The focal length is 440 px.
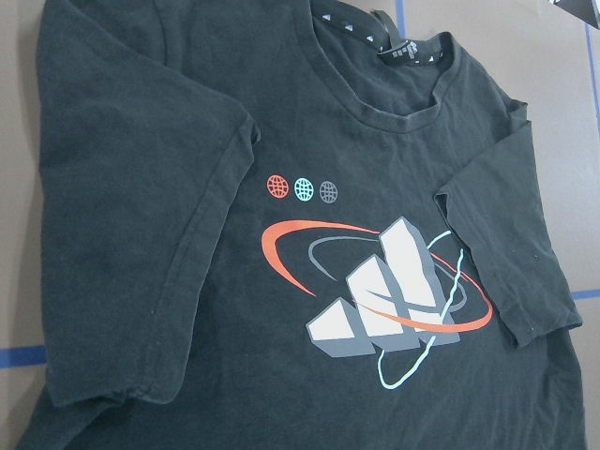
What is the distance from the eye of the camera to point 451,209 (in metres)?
0.41

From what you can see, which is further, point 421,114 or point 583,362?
point 583,362

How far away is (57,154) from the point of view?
0.24 metres

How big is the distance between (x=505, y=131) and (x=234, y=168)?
33.1 centimetres

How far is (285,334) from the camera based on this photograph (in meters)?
0.31

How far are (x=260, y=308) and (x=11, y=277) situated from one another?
0.15m

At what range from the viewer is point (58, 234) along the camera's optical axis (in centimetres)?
23.6

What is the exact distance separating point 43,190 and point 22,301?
0.06m

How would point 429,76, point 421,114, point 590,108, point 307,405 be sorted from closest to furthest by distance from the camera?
point 307,405 → point 421,114 → point 429,76 → point 590,108

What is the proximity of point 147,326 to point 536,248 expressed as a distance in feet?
1.34

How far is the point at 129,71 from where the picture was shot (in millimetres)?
270

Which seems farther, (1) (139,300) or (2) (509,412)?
(2) (509,412)

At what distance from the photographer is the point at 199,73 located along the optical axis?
30.0 cm

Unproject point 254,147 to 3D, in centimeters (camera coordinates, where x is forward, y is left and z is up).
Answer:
(31.6, 3.3, 5.8)

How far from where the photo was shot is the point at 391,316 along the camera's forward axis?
0.36 m

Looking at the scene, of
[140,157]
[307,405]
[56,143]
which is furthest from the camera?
[307,405]

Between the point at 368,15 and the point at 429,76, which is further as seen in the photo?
the point at 429,76

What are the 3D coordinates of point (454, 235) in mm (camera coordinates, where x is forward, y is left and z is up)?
(418, -147, -8)

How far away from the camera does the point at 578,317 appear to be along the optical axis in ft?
1.52

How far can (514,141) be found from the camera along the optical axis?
0.47 metres

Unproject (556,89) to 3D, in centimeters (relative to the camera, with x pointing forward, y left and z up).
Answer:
(56.9, -33.5, 18.1)

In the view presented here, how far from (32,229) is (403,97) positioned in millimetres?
319

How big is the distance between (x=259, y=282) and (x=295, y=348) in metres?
0.06
